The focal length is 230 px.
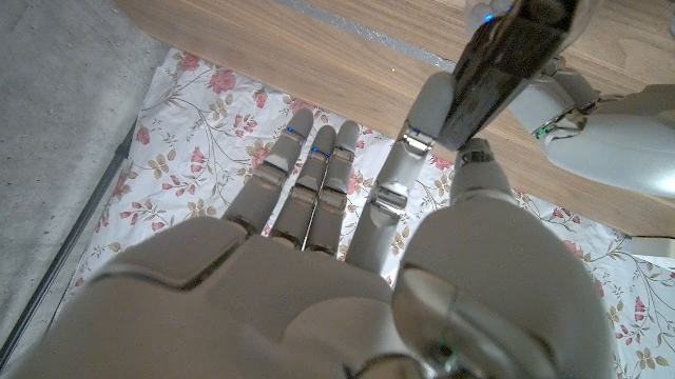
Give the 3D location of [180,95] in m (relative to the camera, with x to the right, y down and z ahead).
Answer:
(-0.390, -0.229, 0.569)

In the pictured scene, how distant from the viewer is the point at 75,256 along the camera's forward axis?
0.53m

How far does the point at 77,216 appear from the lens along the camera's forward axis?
0.55m

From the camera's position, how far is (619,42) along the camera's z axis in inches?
9.01

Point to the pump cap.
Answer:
(510,58)

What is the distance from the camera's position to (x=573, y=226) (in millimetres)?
586

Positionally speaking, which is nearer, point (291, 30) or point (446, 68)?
point (446, 68)

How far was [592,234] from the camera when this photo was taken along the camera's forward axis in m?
0.59

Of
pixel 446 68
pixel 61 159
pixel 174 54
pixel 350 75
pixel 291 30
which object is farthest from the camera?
pixel 174 54

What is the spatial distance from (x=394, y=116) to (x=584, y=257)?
0.58m

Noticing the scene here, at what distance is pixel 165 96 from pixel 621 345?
1.25 m

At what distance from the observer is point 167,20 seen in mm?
473

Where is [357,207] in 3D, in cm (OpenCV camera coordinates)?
(3.7, 2.4, 57.2)

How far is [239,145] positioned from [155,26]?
28.1 cm

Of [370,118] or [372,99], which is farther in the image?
[370,118]

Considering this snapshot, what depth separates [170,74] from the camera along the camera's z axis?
0.57 metres

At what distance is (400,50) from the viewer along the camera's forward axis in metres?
0.33

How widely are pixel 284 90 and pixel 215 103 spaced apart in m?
0.17
